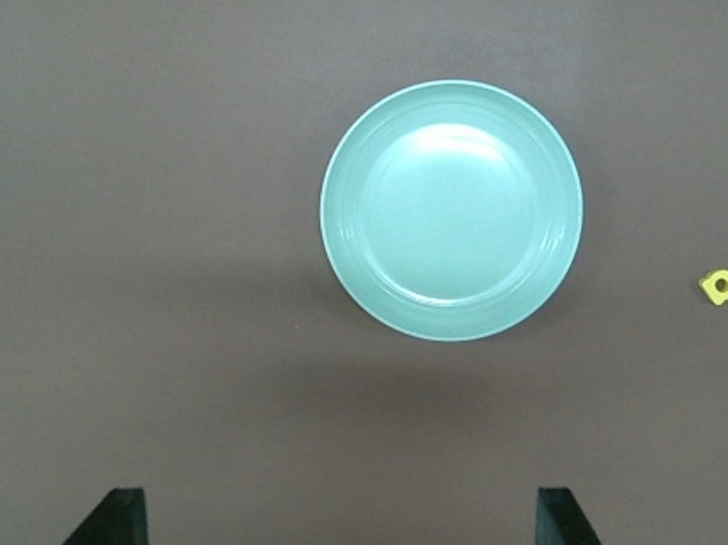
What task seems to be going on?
The gripper seems to be positioned above a tabletop, perhaps to pick up or place something.
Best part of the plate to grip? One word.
Rim
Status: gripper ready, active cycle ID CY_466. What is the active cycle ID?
The active cycle ID is CY_466.
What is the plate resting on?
A plain brownish-grey surface
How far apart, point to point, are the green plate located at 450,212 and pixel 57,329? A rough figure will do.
about 340mm
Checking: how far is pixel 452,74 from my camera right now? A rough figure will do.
about 501mm
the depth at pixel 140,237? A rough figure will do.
about 540mm
